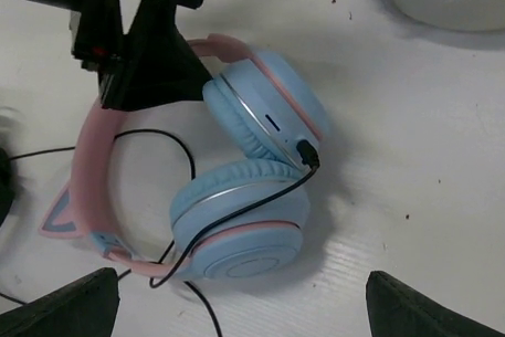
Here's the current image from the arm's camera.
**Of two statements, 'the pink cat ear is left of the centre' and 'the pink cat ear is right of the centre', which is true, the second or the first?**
the first

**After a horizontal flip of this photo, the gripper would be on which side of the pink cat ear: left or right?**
left

